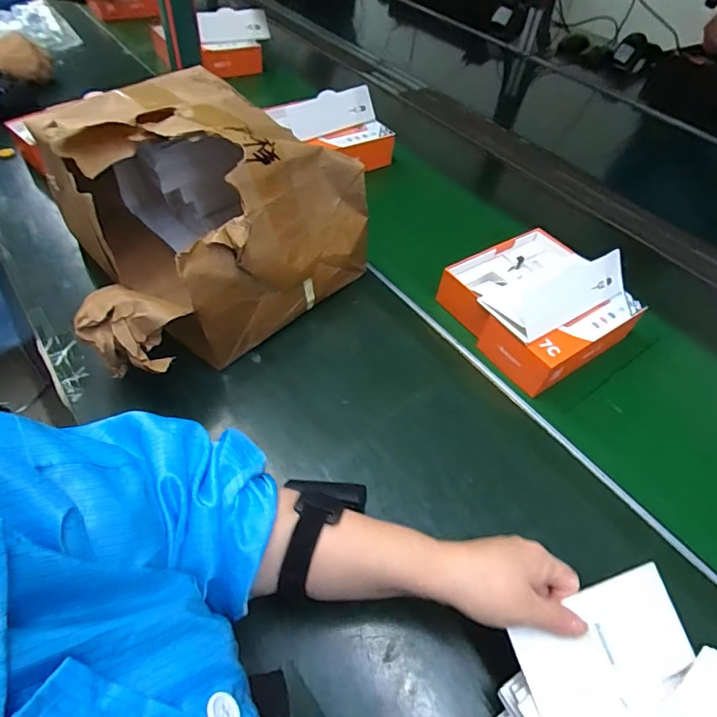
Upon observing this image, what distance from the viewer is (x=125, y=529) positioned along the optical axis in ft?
0.864

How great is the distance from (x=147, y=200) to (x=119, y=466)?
0.559 meters

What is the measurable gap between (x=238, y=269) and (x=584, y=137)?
126.8 cm

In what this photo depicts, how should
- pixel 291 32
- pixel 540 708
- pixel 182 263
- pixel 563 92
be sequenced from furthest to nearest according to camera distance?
1. pixel 563 92
2. pixel 291 32
3. pixel 182 263
4. pixel 540 708

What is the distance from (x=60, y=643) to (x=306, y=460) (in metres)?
0.292

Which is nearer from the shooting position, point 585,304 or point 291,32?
point 585,304

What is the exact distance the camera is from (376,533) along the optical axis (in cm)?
34.8

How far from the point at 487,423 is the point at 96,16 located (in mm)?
1204

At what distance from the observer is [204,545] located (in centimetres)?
31.8

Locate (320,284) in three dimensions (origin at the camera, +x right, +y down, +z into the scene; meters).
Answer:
(-0.046, -0.090, 0.580)

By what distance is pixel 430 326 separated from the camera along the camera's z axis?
0.608 meters

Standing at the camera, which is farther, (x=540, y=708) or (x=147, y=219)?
(x=147, y=219)

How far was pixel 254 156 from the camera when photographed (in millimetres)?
468

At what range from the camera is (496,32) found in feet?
4.555

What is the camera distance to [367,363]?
22.32 inches

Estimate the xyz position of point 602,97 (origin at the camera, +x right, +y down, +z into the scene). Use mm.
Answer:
(652, -698, 1286)

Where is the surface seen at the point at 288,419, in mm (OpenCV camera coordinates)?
(-76, 66, 520)

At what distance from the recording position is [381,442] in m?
0.494

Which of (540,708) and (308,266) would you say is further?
(308,266)

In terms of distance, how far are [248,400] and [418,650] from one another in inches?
11.59

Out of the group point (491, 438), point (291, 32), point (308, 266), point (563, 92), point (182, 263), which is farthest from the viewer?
point (563, 92)

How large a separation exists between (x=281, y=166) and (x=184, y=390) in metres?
0.263

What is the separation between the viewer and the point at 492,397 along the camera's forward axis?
21.21 inches
